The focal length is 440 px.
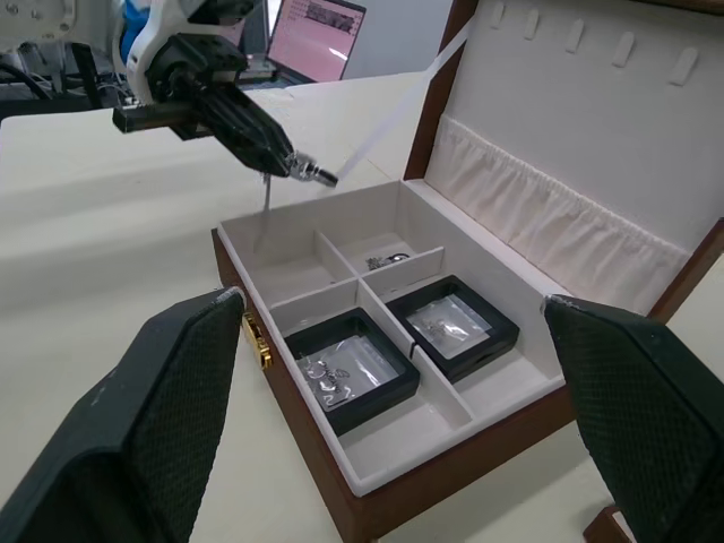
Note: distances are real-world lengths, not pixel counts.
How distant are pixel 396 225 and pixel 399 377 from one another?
0.547 feet

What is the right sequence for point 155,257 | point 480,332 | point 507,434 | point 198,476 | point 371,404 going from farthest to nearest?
point 155,257 > point 480,332 > point 371,404 > point 507,434 > point 198,476

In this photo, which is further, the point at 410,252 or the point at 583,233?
the point at 410,252

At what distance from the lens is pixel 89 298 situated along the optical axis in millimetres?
338

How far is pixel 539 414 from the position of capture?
0.758ft

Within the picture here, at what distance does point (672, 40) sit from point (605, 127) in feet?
0.17

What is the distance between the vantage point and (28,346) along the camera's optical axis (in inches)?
11.81

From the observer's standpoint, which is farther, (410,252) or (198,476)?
(410,252)

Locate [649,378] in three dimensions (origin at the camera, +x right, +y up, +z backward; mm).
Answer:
(46, -17, -68)

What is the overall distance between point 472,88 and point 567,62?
0.272ft

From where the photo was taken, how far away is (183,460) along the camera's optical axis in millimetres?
69

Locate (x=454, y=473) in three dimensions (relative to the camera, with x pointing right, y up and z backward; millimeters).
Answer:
(47, -100, -217)

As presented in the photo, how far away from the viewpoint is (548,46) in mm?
279

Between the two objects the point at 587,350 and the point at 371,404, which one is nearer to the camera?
the point at 587,350

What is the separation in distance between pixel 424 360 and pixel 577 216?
13.1 cm

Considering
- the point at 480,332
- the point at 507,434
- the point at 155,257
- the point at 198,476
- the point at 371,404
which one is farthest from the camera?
the point at 155,257

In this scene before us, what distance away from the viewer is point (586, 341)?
0.282 ft

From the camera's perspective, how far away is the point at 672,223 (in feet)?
0.76

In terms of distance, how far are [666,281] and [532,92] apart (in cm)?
14.8

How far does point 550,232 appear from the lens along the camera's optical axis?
0.957ft

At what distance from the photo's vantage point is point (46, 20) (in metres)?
0.27

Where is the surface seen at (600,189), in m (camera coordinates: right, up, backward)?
(0.145, 0.049, -0.263)

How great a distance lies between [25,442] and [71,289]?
0.437 ft
